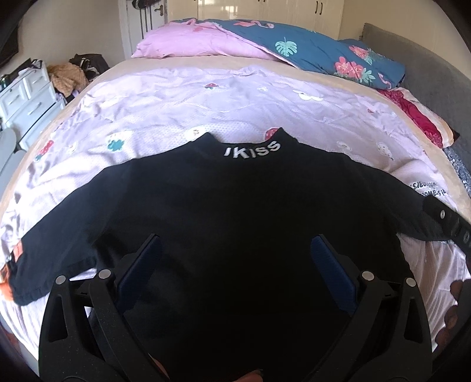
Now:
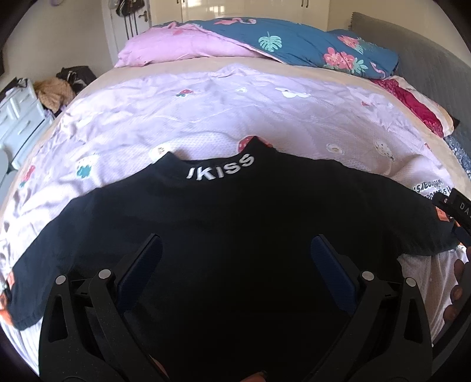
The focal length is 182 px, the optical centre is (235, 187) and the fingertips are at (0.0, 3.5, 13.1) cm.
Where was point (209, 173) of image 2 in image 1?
[244, 153]
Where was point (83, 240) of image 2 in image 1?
[118, 205]
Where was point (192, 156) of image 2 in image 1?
[225, 140]
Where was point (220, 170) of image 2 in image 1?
[253, 152]
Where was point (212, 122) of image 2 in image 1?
[240, 114]
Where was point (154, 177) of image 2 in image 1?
[195, 152]
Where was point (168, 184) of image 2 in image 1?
[207, 159]
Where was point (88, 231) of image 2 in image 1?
[124, 196]
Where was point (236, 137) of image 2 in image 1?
[262, 127]
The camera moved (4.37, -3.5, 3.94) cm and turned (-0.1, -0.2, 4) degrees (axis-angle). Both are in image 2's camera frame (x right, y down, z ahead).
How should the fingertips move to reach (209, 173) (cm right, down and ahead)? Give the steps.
Same point in image 1: (244, 153)
Lens distortion: small
With the camera's turn undone = (244, 153) rotated by (0.1, 0.2, -4) degrees = (242, 152)
Parallax in x = 242 - 209 = 33 px
Pixels from centre = 242 - 235 = 7 px
Depth = (focal length × move right - pixels from centre × move ahead) / parallax = (182 × 4.37 - 7 × 3.94) / 33 = (795.34 - 27.58) / 33 = 767.76 / 33 = 23.3 cm
Right of the camera = (x - centre x) × depth / focal length = (209 - 235) × 23.3 / 182 = -3.3 cm
Down from the camera = (y - centre y) × depth / focal length = (173 - 187) × 23.3 / 182 = -1.8 cm
Offset = (right, down, depth) - fingertips = (-3.3, -1.8, 23.3) - (0.0, 3.5, 13.1) = (-3.3, -5.3, 10.2) cm
If I closed now, would that point be between the fingertips? no
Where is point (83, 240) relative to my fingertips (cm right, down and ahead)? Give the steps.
Same point in image 1: (118, 205)
Lens distortion: too large to triangulate
Depth by eye ≈ 16.1 cm
Right of the camera ≈ -19.1 cm
Down from the camera ≈ 6.8 cm
Offset = (right, down, depth) - fingertips = (-19.1, 6.8, 16.1) - (0.0, 3.5, 13.1) = (-19.1, 3.3, 3.0) cm
If I closed now, would that point be between the fingertips? no
